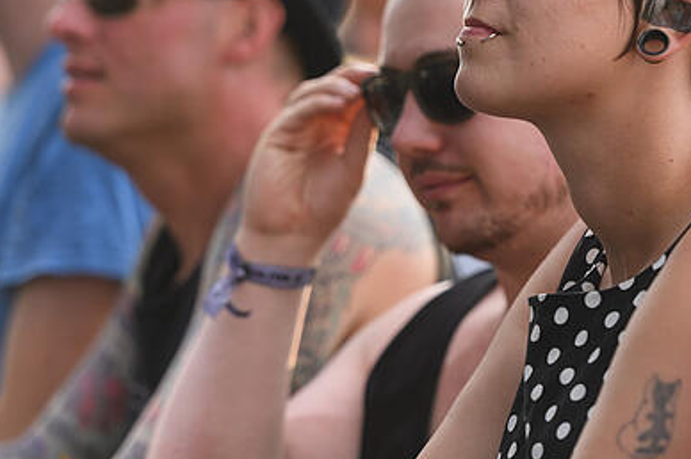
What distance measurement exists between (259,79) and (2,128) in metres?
1.56

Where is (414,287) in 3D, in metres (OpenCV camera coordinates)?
(0.14, 0.12, 7.25)

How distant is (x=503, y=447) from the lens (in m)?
4.99

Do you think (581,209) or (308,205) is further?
(308,205)

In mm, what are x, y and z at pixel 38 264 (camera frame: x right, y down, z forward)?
(-739, 83, 8612)

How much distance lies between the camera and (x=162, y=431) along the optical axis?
6.62 m

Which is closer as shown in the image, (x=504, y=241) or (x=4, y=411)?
(x=504, y=241)

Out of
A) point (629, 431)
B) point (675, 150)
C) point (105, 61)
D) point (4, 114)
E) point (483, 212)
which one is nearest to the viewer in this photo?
point (629, 431)

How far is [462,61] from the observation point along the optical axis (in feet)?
16.3

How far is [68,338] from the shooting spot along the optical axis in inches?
338

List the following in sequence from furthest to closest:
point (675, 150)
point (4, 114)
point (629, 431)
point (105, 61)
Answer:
point (4, 114)
point (105, 61)
point (675, 150)
point (629, 431)

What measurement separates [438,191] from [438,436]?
0.96 m

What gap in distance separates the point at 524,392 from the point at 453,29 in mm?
1415

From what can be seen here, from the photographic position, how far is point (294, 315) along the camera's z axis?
664cm

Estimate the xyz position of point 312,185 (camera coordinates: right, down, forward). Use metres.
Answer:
(-0.06, -0.08, 6.79)

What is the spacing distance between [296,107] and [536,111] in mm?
2123

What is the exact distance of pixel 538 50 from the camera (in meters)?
4.78

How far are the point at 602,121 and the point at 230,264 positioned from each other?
6.61 ft

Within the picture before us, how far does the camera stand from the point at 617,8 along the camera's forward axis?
4.78 m

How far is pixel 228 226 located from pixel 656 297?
3338mm

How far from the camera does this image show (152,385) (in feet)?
26.0

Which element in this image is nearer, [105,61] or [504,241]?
[504,241]

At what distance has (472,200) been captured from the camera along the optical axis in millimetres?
6027
